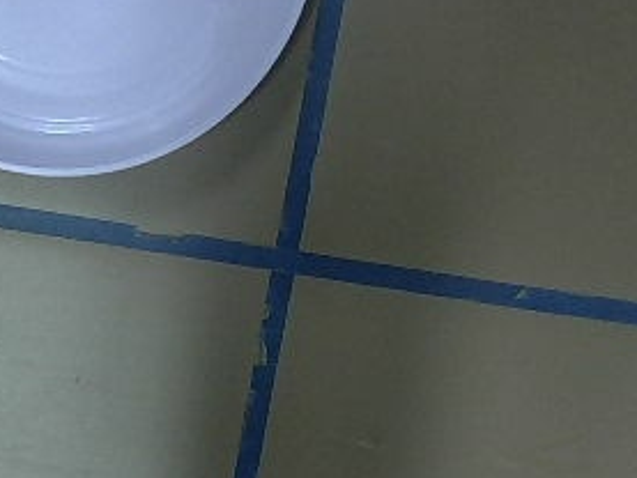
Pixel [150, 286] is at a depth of 45.2 centimeters.
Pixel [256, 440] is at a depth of 46.6 centimeters.
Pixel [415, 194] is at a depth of 46.3 centimeters.
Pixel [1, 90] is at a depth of 42.7 centimeters.
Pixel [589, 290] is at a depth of 48.0 centimeters.
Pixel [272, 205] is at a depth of 45.5 centimeters.
